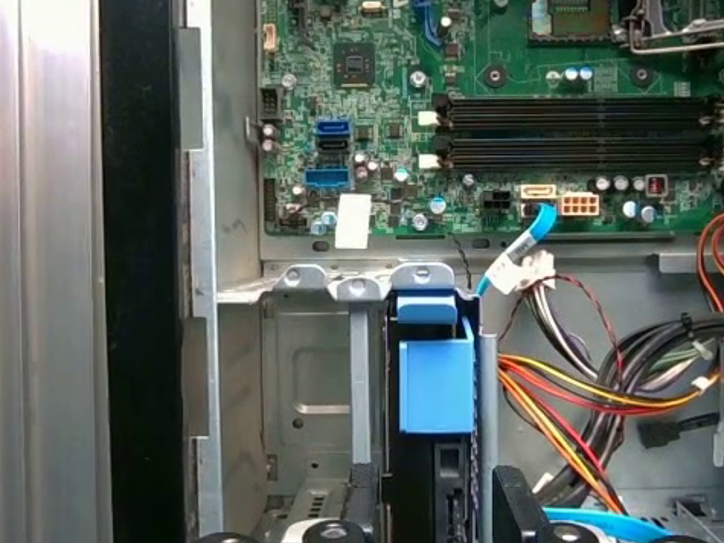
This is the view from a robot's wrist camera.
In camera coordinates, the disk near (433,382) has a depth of 16.8 cm.
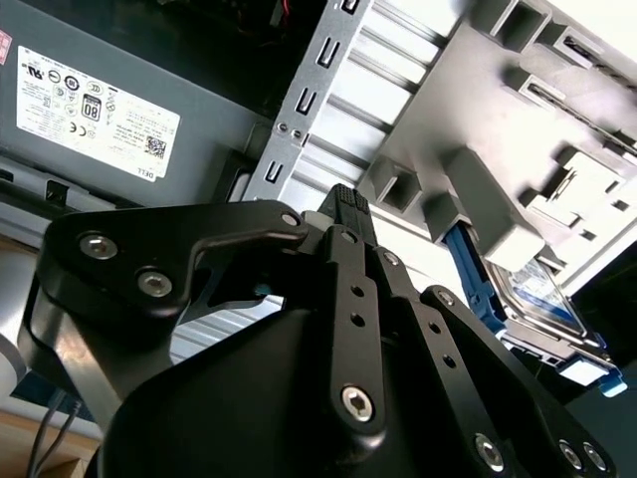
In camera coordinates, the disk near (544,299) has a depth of 30.6 cm.
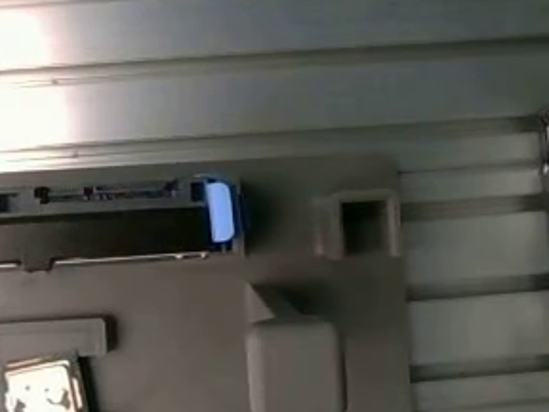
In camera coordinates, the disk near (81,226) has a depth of 21.3 cm.
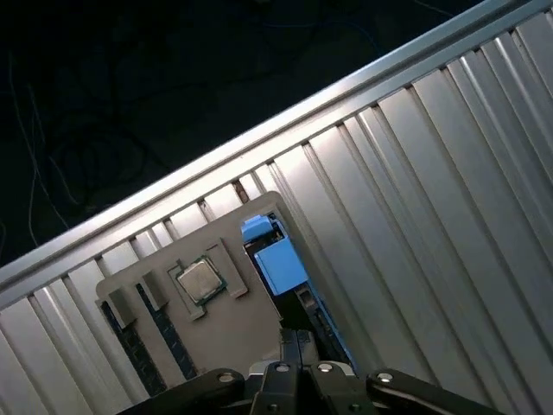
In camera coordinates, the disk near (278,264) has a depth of 18.4 cm.
